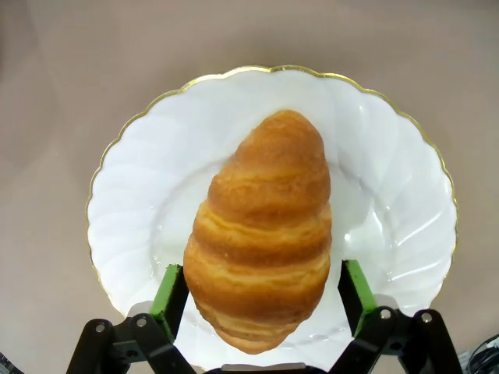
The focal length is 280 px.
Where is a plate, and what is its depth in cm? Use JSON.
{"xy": [394, 204], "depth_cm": 13.1}
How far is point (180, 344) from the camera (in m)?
0.189
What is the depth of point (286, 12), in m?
0.108
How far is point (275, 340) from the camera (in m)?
0.127
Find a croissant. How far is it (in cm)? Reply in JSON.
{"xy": [259, 247], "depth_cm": 10.6}
